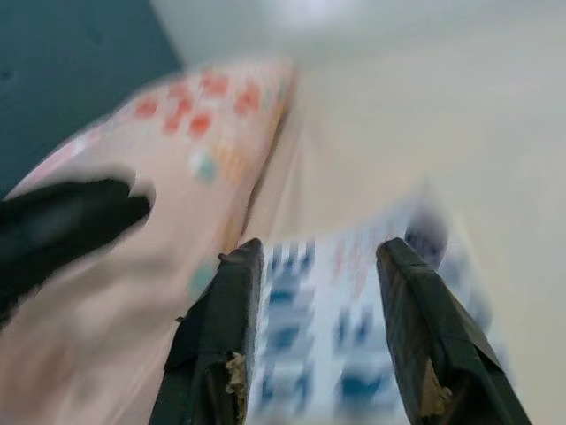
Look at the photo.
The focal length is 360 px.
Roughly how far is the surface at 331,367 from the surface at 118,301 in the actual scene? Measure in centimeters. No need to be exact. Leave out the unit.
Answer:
15
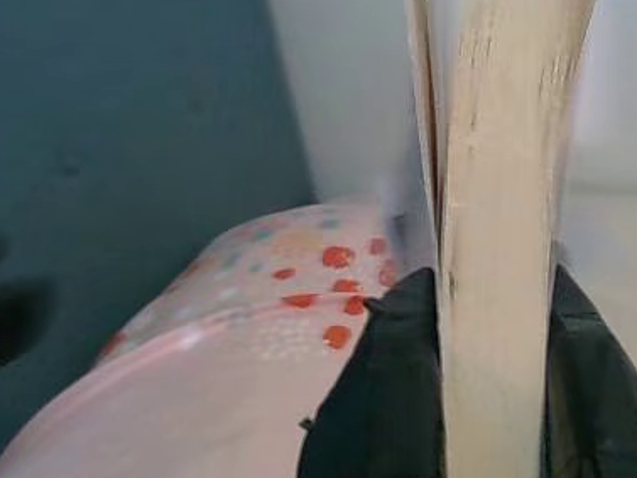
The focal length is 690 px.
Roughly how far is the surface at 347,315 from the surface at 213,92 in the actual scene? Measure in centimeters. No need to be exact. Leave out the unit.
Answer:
41
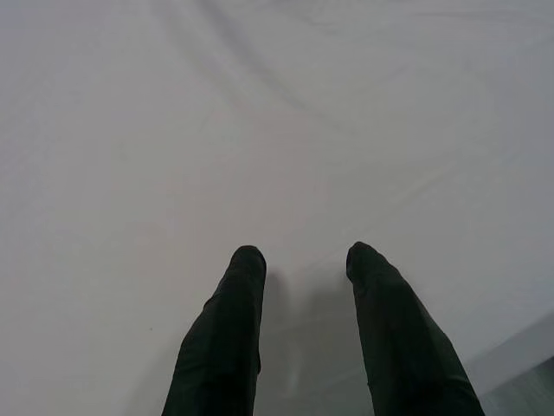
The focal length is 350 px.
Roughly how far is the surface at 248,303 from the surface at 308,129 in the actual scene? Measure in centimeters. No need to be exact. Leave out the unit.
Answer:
14
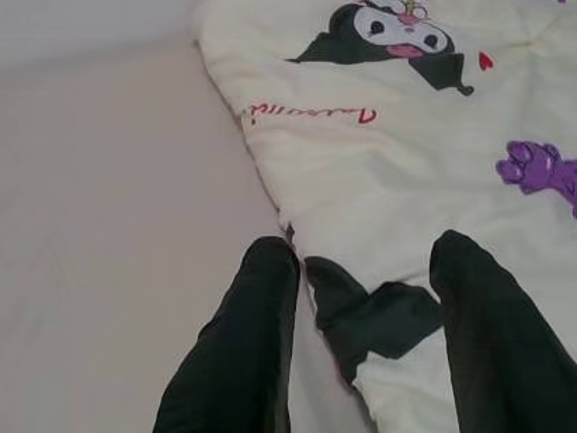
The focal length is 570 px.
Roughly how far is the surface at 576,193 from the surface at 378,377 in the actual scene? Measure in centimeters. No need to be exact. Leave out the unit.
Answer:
26
